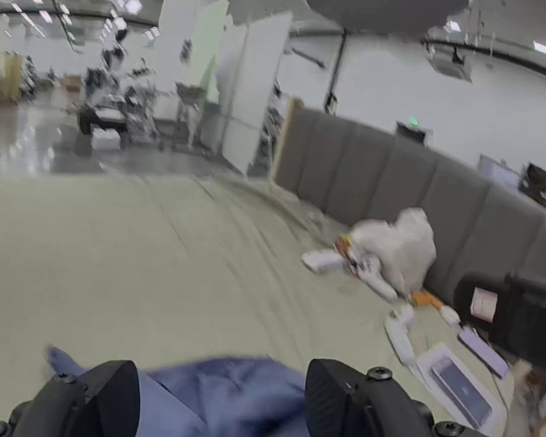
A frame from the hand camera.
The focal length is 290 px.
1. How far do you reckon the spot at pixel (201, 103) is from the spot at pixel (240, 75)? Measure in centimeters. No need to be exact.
85 centimeters
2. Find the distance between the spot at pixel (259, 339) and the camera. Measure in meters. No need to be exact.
0.41 meters
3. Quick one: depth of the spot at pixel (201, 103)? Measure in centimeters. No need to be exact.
375 centimeters
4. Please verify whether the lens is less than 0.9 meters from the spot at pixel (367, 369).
yes
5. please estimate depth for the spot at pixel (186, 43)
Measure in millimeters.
4881 millimeters
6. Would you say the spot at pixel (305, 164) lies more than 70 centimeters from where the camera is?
yes
